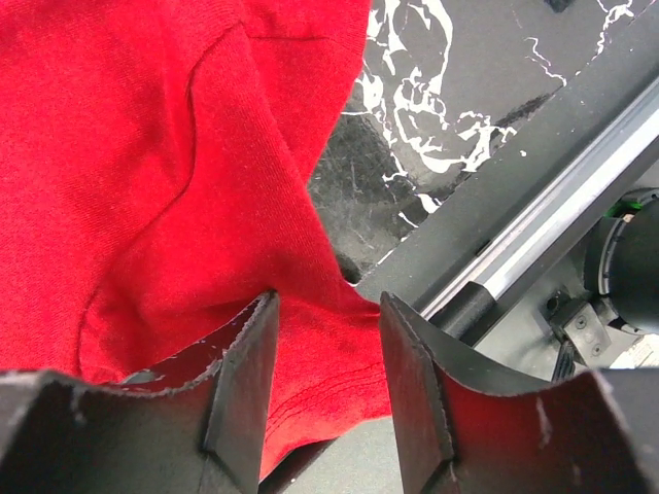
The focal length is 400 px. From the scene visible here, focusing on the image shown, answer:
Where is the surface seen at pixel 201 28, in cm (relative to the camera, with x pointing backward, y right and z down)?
(-11.8, -3.9, -6.6)

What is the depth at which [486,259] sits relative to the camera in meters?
0.194

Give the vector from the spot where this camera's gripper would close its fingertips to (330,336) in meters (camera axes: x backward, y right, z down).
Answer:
(-0.006, 0.000, 0.013)

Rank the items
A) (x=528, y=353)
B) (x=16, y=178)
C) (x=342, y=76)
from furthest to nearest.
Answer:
(x=528, y=353) > (x=342, y=76) > (x=16, y=178)

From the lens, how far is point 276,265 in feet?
0.462

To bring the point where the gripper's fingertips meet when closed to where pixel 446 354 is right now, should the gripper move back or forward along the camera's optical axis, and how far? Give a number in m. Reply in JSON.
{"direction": "back", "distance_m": 0.061}

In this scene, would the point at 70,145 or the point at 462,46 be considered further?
the point at 462,46

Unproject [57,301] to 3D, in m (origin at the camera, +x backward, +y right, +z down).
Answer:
(-0.129, -0.090, 0.016)

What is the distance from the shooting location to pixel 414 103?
0.159 meters

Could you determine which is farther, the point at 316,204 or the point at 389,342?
the point at 316,204

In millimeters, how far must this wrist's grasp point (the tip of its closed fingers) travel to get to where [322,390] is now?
37

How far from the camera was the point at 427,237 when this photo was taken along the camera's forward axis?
18.9 cm

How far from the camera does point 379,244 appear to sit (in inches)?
6.47

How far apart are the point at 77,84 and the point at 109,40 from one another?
16 mm

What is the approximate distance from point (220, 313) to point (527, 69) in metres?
0.162

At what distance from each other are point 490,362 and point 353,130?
0.102 metres

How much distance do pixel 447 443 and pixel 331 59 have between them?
128 millimetres

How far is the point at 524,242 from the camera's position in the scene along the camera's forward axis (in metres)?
0.188

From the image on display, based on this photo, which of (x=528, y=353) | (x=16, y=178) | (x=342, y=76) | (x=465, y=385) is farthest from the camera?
(x=528, y=353)

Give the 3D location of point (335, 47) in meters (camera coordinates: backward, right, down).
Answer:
(-0.143, 0.001, -0.073)

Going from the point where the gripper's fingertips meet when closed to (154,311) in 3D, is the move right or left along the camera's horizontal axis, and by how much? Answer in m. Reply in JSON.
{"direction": "left", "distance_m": 0.060}

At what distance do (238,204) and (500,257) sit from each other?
125mm

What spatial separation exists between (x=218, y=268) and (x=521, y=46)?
0.154 meters

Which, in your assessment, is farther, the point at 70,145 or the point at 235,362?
the point at 70,145

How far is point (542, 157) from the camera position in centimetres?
20.1

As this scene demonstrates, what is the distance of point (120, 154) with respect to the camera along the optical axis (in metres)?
0.127

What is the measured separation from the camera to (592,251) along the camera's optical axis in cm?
18.2
